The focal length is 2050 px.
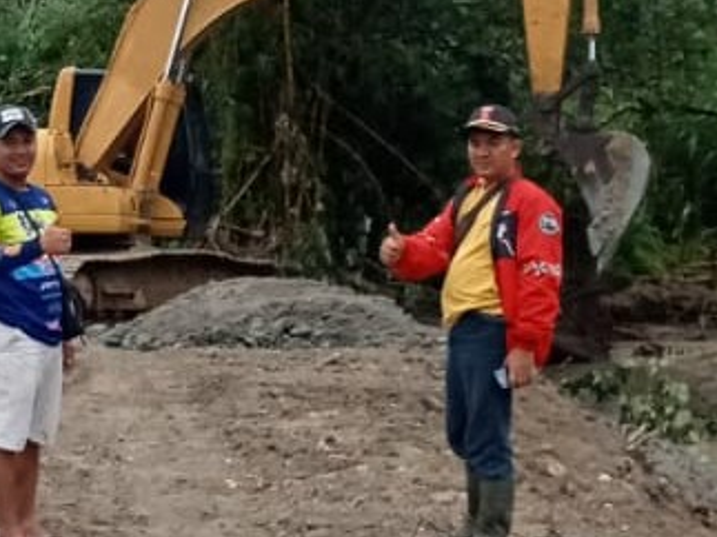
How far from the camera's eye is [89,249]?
1521 cm

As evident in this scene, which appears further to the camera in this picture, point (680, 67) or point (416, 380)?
point (680, 67)

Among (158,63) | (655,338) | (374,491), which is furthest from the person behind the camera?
(655,338)

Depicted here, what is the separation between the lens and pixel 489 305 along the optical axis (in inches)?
294

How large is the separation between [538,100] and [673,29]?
5297mm

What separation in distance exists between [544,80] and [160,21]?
9.38 ft

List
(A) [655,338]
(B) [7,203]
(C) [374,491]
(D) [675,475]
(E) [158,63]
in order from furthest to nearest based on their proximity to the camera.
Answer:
(A) [655,338]
(E) [158,63]
(D) [675,475]
(C) [374,491]
(B) [7,203]

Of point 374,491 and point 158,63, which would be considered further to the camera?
point 158,63

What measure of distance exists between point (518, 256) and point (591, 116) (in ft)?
24.9

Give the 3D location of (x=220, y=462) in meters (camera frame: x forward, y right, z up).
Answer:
(9.72, -0.65, -0.92)

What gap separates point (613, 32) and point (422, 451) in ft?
32.5

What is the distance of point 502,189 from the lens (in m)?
7.54

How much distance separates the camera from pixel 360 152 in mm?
18999

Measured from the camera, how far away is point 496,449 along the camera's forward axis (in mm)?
7560

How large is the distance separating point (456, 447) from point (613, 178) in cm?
632

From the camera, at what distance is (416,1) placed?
1871cm

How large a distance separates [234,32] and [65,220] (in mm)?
3774

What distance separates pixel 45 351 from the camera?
7370 mm

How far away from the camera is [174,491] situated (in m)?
9.08

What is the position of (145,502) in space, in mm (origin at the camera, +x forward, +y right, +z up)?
(8840, -919, -1009)

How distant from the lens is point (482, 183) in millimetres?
7658

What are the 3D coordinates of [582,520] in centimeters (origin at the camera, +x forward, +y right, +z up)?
(869, 94, -105)

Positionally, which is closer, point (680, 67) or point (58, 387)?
point (58, 387)
